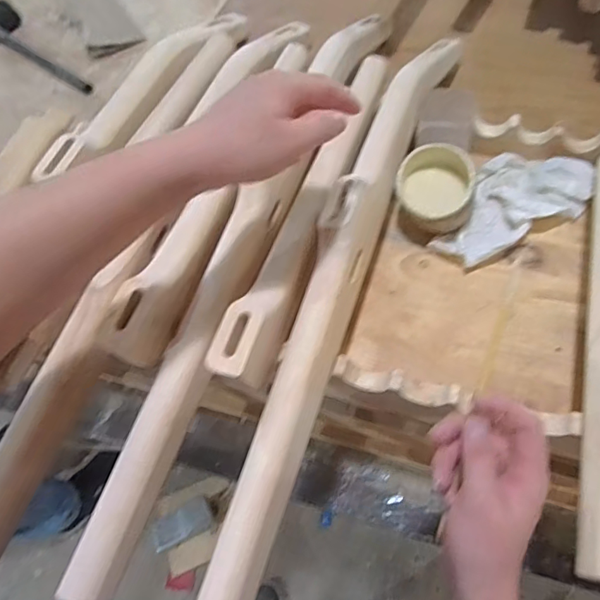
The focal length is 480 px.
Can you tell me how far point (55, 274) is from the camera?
29.3 cm

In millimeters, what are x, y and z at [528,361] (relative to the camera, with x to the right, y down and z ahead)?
(222, 60, 435)

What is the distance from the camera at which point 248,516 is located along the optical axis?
35.1 cm

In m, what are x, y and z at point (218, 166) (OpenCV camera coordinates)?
(-0.047, -0.081, 0.318)

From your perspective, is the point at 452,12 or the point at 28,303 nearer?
the point at 28,303

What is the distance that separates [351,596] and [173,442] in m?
1.00

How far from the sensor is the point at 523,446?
0.923 feet

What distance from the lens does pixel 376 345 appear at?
0.47 m

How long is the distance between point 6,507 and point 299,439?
0.23 metres

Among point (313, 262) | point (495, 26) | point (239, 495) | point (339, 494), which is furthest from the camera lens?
point (495, 26)

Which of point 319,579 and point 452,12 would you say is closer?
point 452,12

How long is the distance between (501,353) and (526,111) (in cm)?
38.2

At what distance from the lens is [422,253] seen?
0.52 meters

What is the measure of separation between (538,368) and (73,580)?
414 millimetres

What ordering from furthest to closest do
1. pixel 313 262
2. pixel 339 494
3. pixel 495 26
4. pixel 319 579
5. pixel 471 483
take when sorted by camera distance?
pixel 319 579, pixel 495 26, pixel 339 494, pixel 313 262, pixel 471 483

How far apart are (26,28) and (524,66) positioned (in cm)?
103.7

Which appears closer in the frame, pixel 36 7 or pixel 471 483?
pixel 471 483

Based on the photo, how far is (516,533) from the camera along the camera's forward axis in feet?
0.89

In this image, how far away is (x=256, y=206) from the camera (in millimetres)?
488

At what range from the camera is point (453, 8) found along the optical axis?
0.75 metres

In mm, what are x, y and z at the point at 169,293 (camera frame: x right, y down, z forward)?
(-108, -4, 447)

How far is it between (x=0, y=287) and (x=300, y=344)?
20.5cm

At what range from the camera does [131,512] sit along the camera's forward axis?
1.235 ft
